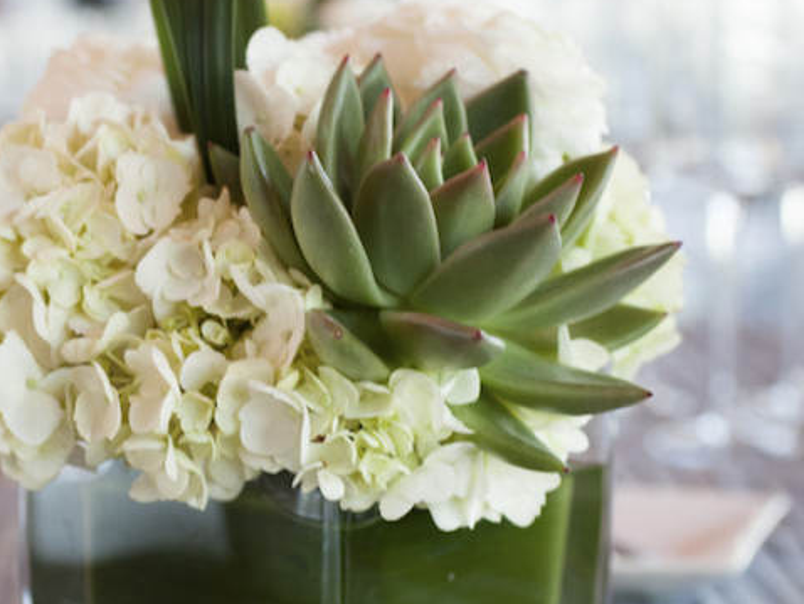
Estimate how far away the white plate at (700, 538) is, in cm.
88.5
